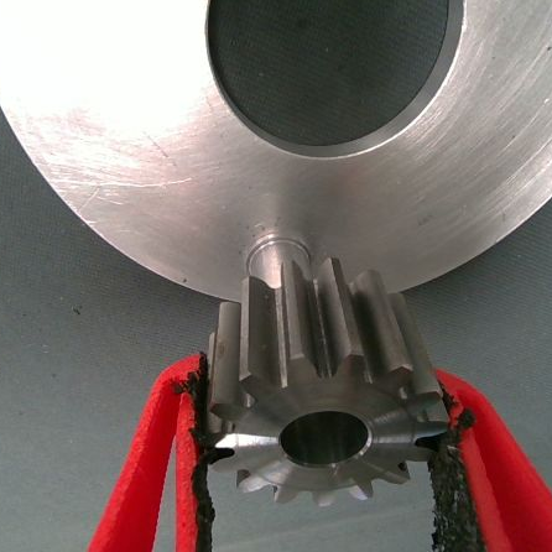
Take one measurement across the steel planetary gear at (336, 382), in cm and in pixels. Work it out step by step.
Actual size ≈ 3.6 cm
Endpoints: (211, 382), (437, 382)
Apparent size = 437 - 211 = 226 px
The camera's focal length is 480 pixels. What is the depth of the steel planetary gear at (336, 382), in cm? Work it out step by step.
Distance = focal length × actual size / apparent size = 480 × 3.6 / 226 = 7.6 cm
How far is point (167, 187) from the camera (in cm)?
11.0
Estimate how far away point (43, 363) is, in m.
0.14
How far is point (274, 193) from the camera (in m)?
0.11
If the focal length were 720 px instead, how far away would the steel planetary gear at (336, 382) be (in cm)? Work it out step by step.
Distance = focal length × actual size / apparent size = 720 × 3.6 / 226 = 11.5 cm
